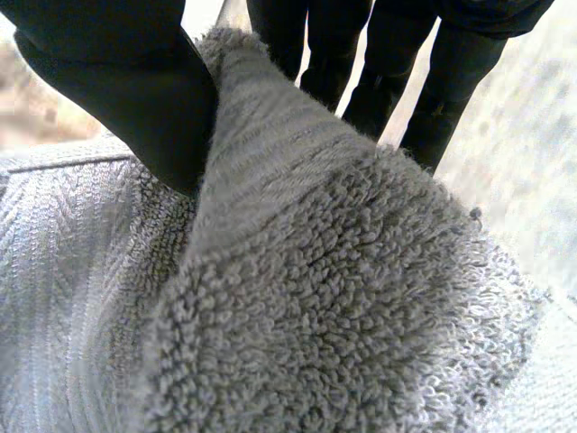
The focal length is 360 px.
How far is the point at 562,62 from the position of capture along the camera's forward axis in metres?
0.524

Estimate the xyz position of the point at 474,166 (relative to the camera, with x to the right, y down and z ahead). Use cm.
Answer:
(31.8, -7.9, 59.3)

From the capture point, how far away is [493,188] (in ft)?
1.898

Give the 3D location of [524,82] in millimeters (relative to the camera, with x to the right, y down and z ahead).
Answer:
(375, -206, 552)

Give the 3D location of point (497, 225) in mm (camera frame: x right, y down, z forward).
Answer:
(346, 19, 576)

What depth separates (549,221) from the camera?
1.763 ft

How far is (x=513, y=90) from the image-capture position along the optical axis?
1.838ft

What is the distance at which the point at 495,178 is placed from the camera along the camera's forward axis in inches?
22.70

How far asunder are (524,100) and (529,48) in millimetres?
80

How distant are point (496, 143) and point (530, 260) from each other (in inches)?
7.58

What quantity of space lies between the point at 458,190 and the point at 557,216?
144 millimetres

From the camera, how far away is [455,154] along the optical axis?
2.000 feet

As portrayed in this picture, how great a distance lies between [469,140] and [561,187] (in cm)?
15.0

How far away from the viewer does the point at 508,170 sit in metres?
0.566

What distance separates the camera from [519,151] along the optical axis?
55.7 centimetres

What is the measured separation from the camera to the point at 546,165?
0.537 m

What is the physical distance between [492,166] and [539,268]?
17.4cm
